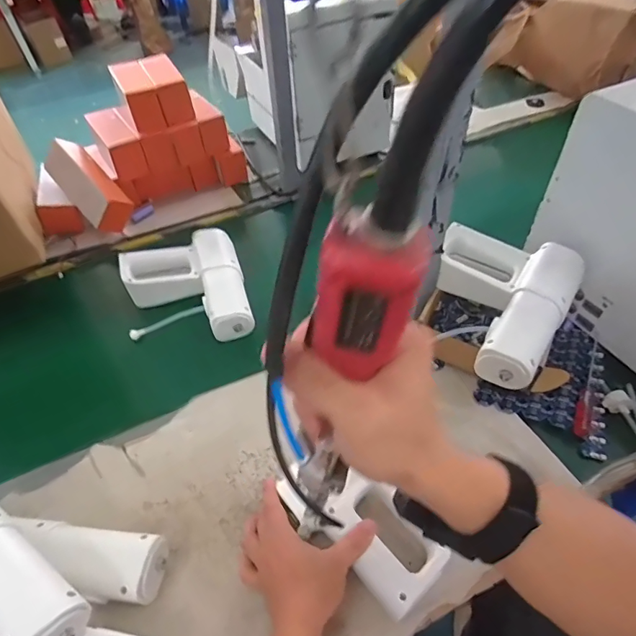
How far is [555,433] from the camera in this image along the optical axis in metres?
0.52

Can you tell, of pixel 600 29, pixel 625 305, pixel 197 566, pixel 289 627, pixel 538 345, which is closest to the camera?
pixel 289 627

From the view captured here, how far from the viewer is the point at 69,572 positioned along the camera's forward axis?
0.37 m

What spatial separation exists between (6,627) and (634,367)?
0.72 m

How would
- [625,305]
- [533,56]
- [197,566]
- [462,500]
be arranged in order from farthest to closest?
[533,56], [625,305], [197,566], [462,500]

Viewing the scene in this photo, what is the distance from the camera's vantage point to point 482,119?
1.18 meters

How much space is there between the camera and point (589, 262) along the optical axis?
0.59m

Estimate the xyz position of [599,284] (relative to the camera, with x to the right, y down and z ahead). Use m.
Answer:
(0.370, -0.039, 0.584)

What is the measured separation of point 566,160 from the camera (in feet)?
1.91

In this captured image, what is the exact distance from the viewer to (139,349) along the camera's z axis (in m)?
0.86

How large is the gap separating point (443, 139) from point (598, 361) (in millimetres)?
360

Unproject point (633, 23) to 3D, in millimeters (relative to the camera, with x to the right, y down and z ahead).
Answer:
(647, -590, 988)

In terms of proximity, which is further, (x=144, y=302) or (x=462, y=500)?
(x=144, y=302)

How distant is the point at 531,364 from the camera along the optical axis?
472 mm

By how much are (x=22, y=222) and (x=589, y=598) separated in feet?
2.78

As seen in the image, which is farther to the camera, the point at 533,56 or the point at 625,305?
the point at 533,56

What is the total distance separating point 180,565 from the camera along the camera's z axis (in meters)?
0.43

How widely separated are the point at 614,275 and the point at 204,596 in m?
0.61

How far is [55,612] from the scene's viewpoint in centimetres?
32.3

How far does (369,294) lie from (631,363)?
1.879ft

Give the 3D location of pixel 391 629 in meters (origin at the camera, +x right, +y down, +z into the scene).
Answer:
(0.071, 0.299, 0.382)

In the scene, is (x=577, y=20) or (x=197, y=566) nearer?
(x=197, y=566)

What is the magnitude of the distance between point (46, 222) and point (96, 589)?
0.70 meters
